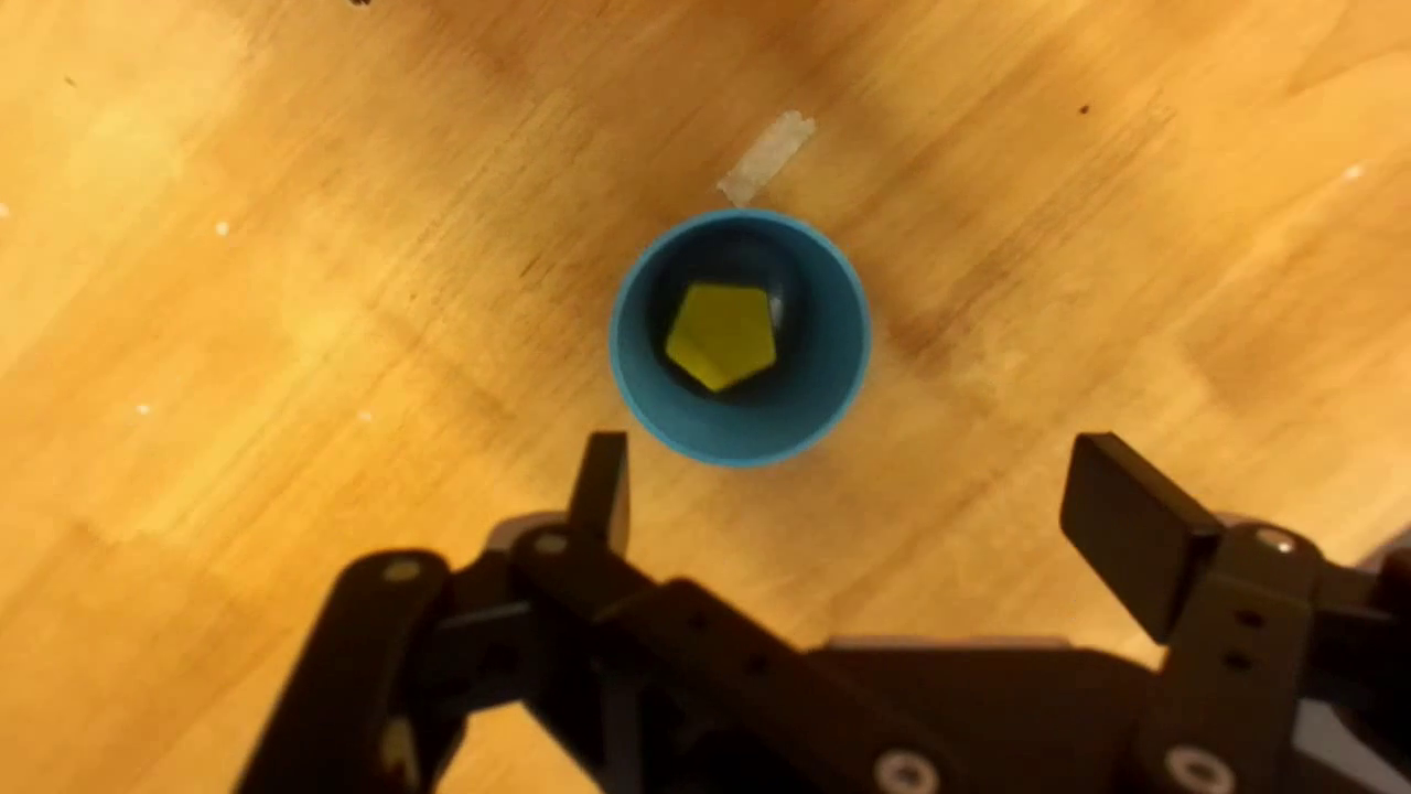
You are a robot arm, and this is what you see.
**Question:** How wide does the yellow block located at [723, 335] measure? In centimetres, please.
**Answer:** About 4.0 centimeters.

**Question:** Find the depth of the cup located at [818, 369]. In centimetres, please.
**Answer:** About 27.2 centimeters.

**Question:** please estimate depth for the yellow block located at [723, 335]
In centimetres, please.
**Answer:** About 29.8 centimeters.

